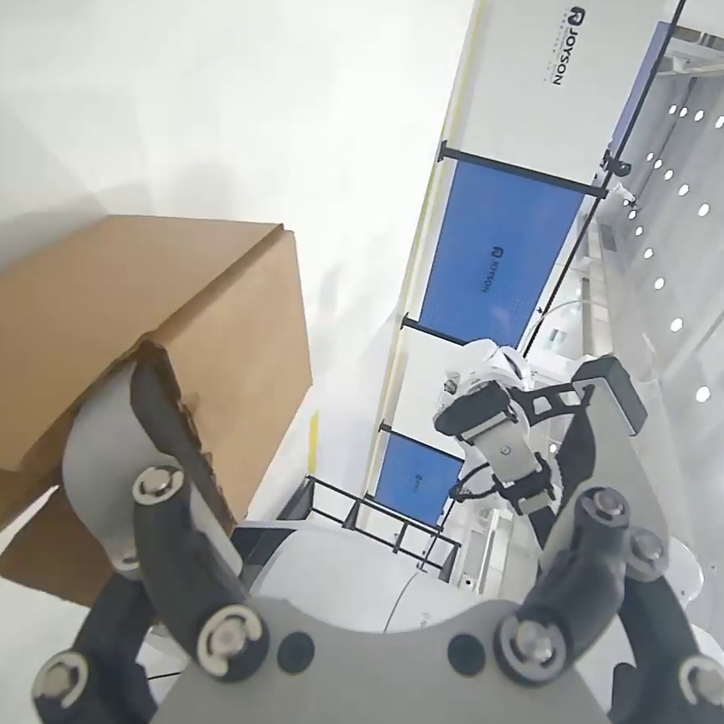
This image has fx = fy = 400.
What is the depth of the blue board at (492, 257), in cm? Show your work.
Real span: about 89.5 cm
Endpoints: (438, 243), (549, 273)
Span in the image = sqrt((549 - 438)^2 + (273 - 243)^2) = 115 px
Distance = focal length * real span / span in the image = 400 * 89.5 / 115 = 311.3 cm
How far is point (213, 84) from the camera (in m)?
0.185
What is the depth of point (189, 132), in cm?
18.5
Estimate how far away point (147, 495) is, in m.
0.073
